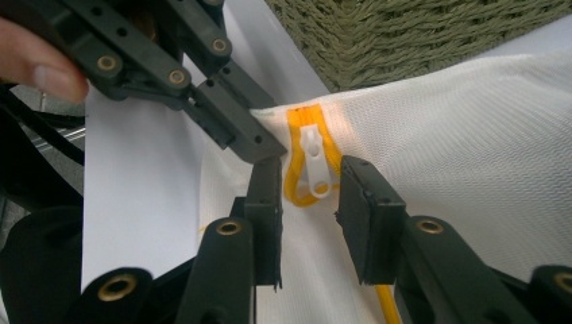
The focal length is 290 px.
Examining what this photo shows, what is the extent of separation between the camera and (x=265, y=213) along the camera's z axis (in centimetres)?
7.1

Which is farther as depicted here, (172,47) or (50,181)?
(50,181)

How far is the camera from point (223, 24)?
0.128 m

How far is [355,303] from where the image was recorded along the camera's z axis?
0.126 metres

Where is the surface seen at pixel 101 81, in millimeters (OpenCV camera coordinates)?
(-65, -28, 103)

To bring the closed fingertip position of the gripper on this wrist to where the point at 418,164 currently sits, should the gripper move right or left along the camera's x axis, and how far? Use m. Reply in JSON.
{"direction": "right", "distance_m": 0.035}

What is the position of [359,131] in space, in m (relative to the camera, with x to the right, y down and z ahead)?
(0.023, -0.009, 0.092)

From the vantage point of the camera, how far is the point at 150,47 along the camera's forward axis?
0.103 metres

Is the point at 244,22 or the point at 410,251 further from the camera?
the point at 244,22

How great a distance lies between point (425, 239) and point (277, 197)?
35mm

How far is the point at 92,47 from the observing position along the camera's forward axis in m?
0.100

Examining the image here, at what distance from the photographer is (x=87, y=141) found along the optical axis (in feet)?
0.656

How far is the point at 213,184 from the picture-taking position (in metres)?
0.166

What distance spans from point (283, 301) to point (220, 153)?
9.0 cm

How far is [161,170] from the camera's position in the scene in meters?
0.177

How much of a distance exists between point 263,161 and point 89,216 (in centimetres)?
13.5

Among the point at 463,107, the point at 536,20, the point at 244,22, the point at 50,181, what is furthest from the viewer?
the point at 50,181

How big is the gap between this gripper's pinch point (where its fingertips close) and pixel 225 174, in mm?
70

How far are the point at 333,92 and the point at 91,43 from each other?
0.125 meters

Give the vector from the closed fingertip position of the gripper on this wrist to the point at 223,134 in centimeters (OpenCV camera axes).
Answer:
(-3.3, -1.7, 0.2)

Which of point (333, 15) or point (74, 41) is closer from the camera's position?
point (74, 41)

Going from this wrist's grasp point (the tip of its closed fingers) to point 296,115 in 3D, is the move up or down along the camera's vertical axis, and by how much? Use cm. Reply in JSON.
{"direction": "up", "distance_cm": 2.1}

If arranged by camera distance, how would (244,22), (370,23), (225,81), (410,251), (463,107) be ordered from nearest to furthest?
(410,251)
(463,107)
(225,81)
(370,23)
(244,22)

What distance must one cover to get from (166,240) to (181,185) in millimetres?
32

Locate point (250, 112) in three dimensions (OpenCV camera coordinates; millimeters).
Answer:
(-14, -19, 113)

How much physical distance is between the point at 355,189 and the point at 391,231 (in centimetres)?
1.5

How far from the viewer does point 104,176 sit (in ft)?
0.597
